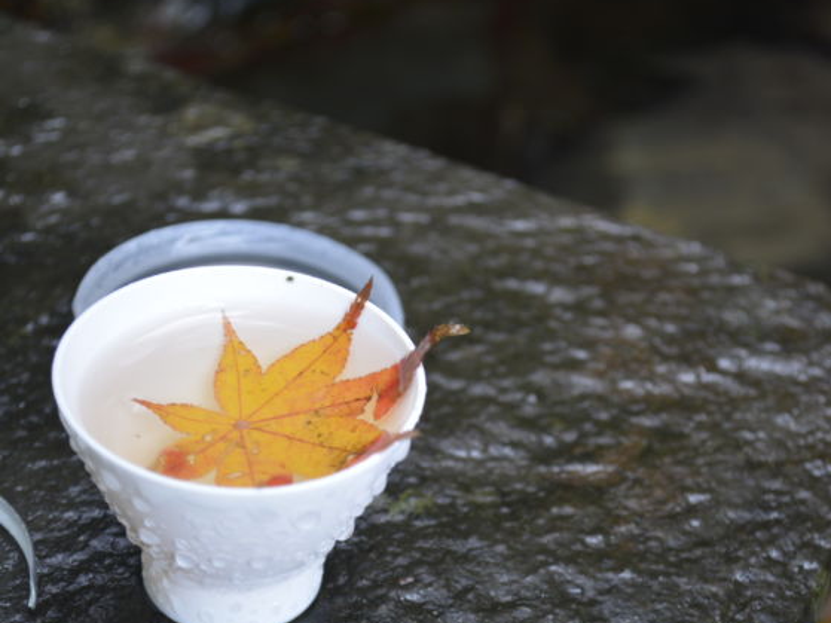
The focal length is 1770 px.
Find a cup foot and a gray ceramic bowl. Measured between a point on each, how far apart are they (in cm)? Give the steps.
Cup foot: pixel (229, 599), depth ≈ 41.5 cm
Gray ceramic bowl: pixel (235, 253), depth ≈ 48.9 cm
Difference across the image ≈ 8.4 cm
Depth difference = 48.9 - 41.5 = 7.4 cm
Total distance = √(difference across the image² + depth difference²) = √(8.4² + 7.4²) = 11.2 cm
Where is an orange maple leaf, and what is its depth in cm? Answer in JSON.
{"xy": [287, 409], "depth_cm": 39.7}
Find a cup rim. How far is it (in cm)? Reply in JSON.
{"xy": [211, 488], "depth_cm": 36.6}
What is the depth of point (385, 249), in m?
0.549
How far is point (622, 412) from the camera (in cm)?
50.3
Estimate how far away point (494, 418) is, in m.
0.493
